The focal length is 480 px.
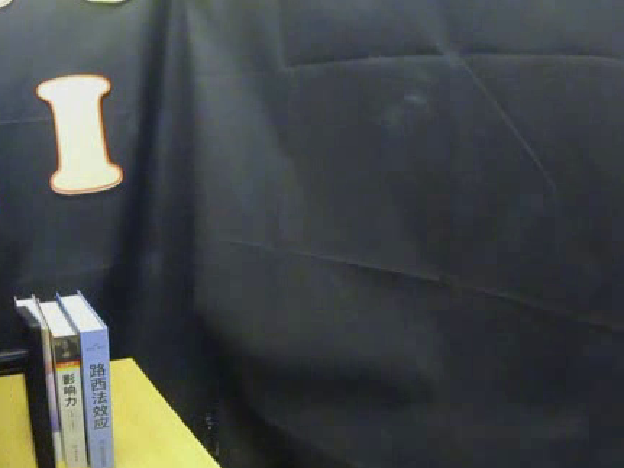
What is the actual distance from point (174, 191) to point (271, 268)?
35.9 cm

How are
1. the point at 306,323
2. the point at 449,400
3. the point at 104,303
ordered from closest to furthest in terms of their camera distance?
the point at 449,400 → the point at 306,323 → the point at 104,303

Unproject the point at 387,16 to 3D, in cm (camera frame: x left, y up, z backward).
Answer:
(-15.7, 36.3, -64.4)

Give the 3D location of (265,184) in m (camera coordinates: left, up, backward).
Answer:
(0.080, 0.097, -0.827)

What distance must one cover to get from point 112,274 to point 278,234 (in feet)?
1.454

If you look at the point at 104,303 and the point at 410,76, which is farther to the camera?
the point at 104,303

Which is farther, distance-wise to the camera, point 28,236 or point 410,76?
point 28,236

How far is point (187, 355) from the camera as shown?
44.33 inches

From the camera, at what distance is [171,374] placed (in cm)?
111.2

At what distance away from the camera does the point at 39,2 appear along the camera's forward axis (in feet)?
2.565

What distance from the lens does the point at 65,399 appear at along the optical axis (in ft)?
1.559

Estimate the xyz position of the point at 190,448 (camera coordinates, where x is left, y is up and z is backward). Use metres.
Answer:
(0.154, -0.355, -0.602)

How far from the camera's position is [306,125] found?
2.510ft

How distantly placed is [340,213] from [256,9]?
18.53 inches

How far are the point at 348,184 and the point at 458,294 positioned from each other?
24.6cm

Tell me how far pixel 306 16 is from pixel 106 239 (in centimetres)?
68.8

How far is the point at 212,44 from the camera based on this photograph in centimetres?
89.7

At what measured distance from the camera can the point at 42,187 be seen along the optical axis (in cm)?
83.8

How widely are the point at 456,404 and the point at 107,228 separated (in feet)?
2.669

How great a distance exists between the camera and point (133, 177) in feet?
3.251

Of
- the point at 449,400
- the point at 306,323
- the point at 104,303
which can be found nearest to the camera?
the point at 449,400

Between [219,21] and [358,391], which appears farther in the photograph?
[219,21]

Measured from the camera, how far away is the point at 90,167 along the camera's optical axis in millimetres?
909
